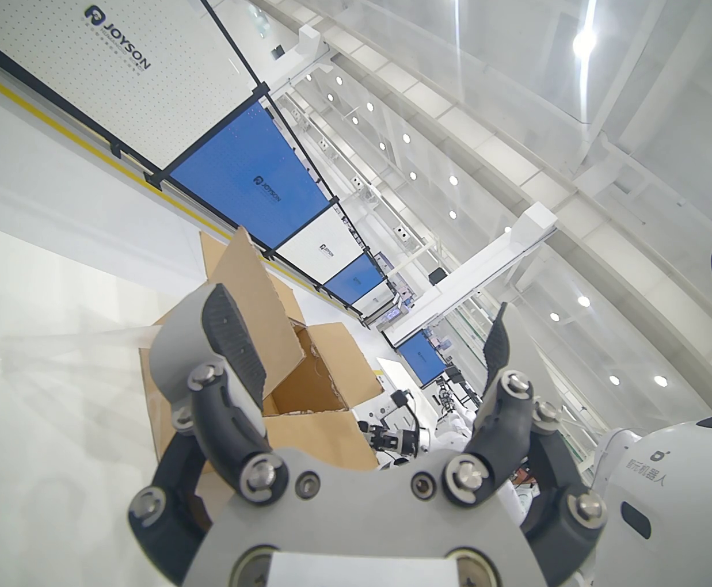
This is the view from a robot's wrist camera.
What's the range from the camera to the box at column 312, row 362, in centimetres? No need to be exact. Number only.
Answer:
65
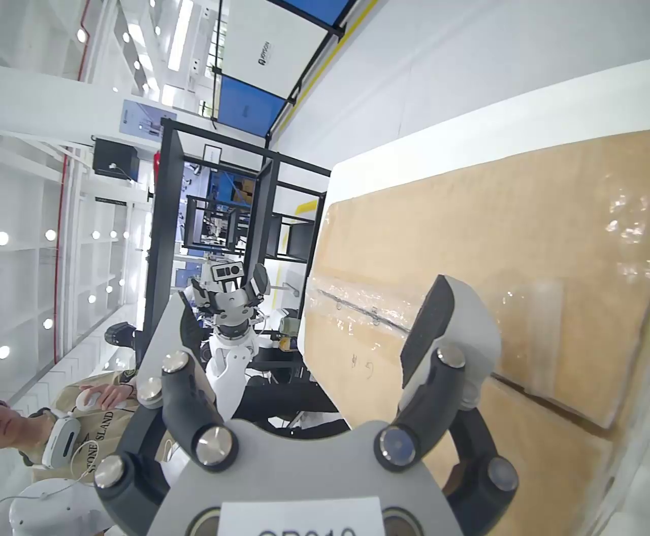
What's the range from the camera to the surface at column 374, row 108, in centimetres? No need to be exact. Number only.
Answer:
157
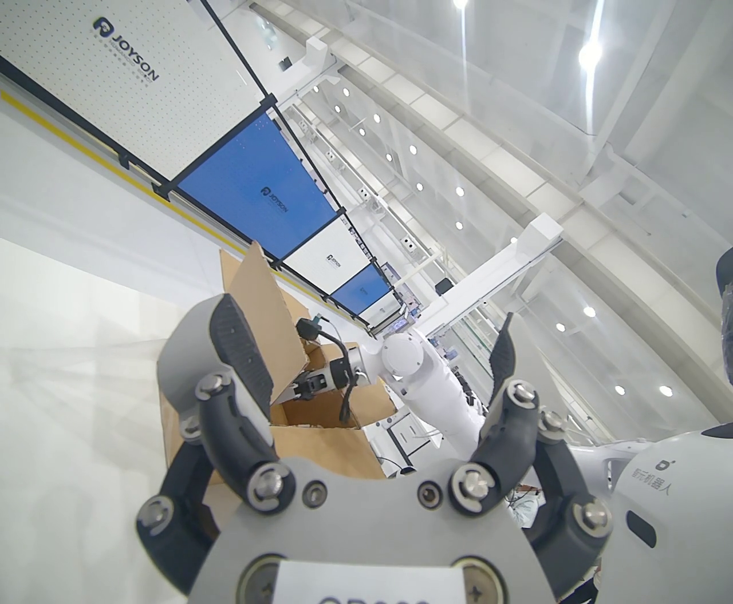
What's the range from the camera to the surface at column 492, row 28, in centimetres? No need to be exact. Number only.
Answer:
649
